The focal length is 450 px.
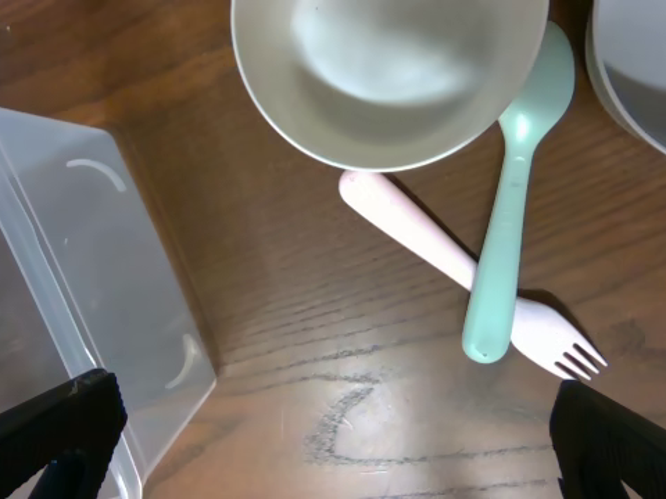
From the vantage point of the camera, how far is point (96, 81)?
245mm

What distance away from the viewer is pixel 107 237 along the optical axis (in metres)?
0.204

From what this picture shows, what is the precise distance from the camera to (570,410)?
86 mm

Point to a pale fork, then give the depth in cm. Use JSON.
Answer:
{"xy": [407, 228], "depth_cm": 22.3}

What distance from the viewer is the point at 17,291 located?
0.917 ft

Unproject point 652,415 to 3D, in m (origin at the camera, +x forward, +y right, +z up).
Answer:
(0.219, 0.156, -0.081)

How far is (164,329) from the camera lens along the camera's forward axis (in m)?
0.225

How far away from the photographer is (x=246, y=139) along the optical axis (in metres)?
0.235

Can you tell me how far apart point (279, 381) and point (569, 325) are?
15.4cm

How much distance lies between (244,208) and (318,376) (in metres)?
0.101

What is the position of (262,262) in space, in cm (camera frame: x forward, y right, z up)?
(24.5, -3.8, -0.7)

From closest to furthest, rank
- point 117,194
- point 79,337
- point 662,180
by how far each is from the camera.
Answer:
1. point 79,337
2. point 662,180
3. point 117,194

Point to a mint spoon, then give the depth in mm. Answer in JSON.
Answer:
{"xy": [511, 208], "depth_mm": 211}

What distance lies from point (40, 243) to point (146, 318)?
72 mm

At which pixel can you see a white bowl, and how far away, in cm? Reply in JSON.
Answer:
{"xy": [391, 69], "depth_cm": 21.5}

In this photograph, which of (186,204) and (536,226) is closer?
(536,226)

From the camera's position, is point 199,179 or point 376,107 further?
point 199,179

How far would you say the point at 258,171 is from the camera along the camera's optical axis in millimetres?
236

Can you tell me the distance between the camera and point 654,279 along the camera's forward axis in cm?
20.8

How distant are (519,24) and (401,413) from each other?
197 millimetres
